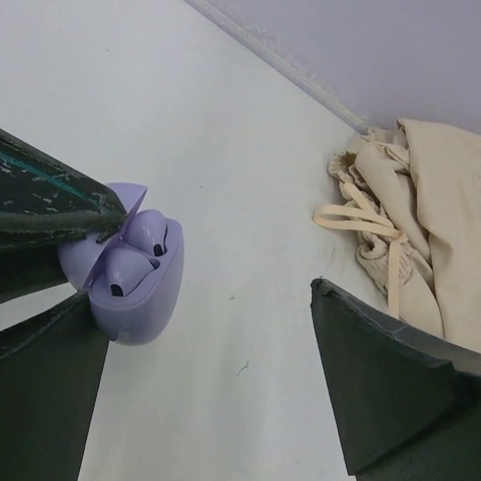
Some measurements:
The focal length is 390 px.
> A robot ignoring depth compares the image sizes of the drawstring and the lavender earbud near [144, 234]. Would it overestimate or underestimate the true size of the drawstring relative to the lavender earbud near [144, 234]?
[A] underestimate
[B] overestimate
[A] underestimate
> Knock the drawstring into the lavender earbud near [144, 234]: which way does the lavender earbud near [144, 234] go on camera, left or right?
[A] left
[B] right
[A] left
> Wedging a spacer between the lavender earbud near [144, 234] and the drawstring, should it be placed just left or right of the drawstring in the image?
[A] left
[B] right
[A] left
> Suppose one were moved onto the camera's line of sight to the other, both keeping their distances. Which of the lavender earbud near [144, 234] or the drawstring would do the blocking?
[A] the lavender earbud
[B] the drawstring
[A] the lavender earbud
